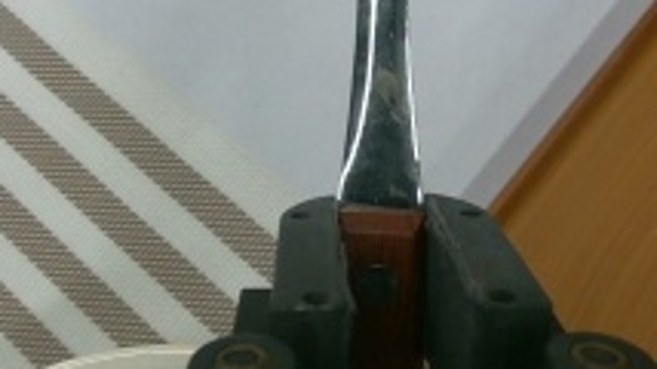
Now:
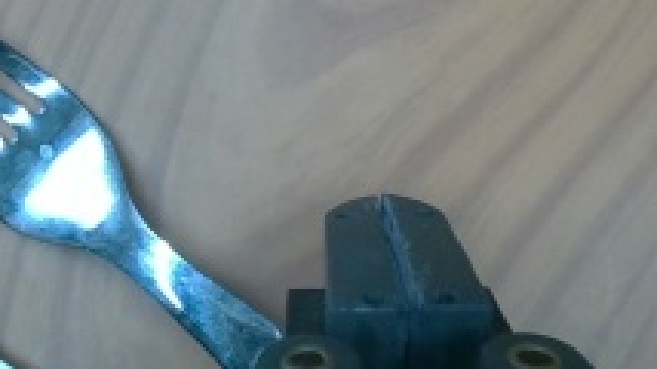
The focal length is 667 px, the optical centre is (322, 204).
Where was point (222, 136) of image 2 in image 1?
out of view
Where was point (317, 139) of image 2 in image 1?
out of view
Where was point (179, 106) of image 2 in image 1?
out of view
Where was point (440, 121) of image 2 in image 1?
out of view
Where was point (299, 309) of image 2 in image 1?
on the gripper
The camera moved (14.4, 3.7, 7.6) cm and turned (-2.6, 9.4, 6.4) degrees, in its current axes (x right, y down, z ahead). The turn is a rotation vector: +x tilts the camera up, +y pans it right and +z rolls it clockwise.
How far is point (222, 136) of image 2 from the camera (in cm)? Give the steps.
Same point in image 1: out of view, so can't triangulate
Depth: about 11.4 cm
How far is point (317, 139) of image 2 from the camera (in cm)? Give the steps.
Same point in image 1: out of view, so can't triangulate
Depth: about 11.4 cm
